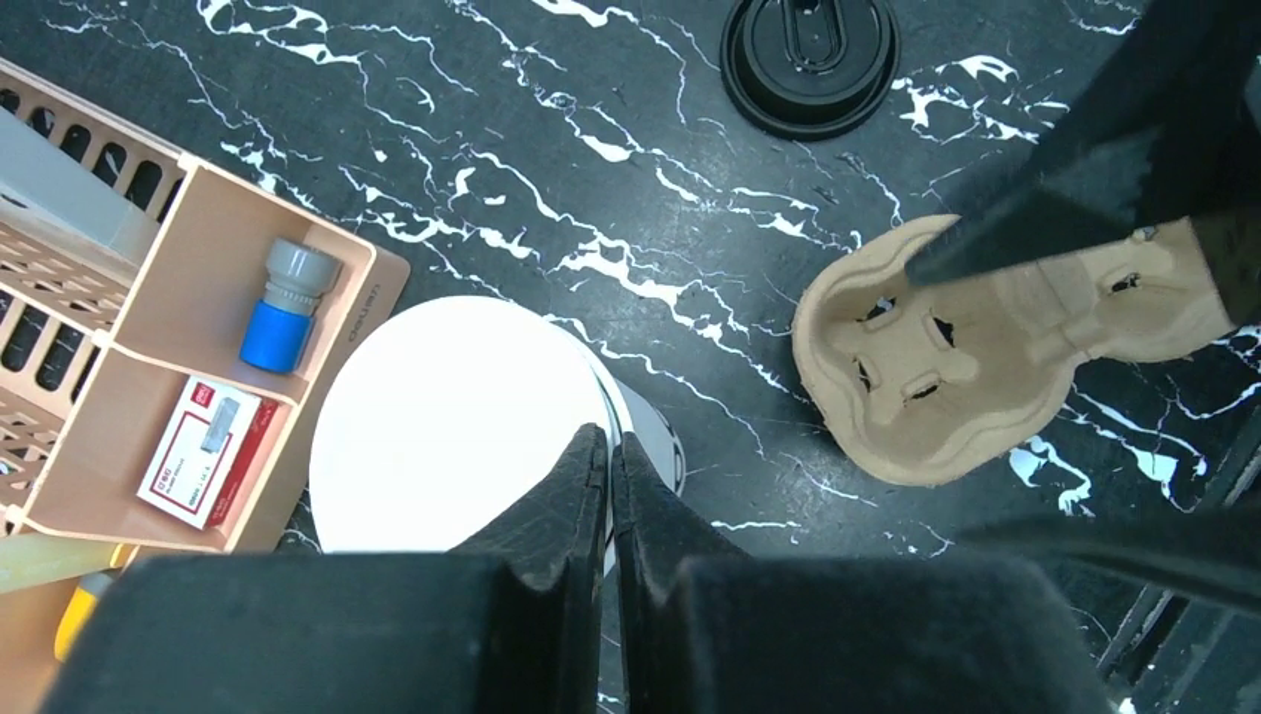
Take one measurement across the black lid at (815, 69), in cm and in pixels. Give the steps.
Physical span ~ 8.6 cm
Edges: (721, 69), (895, 69)
Apparent span = 895 - 721 = 174 px
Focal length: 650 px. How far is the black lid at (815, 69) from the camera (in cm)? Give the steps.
Depth = focal length * physical span / apparent span = 650 * 8.6 / 174 = 32.1 cm
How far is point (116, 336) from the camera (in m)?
0.257
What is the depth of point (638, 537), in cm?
8.3
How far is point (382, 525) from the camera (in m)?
0.161
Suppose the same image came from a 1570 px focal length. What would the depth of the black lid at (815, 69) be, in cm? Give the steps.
Depth = focal length * physical span / apparent span = 1570 * 8.6 / 174 = 77.6 cm
